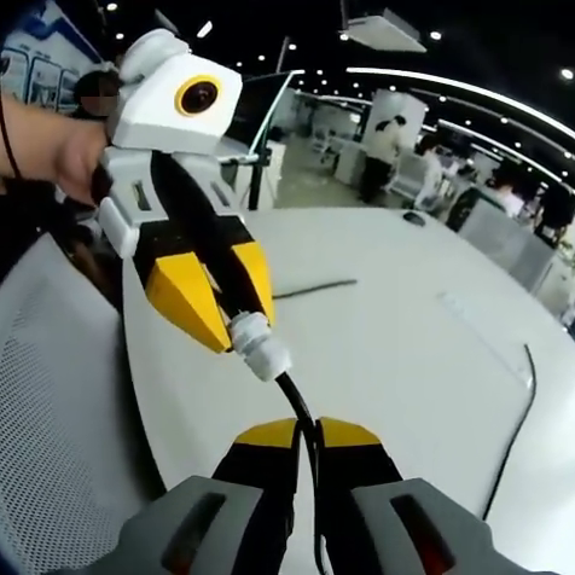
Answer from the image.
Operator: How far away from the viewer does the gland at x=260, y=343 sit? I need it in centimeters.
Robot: 10.3
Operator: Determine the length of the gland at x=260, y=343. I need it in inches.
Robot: 1.2
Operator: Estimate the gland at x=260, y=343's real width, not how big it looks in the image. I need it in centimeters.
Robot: 1.6
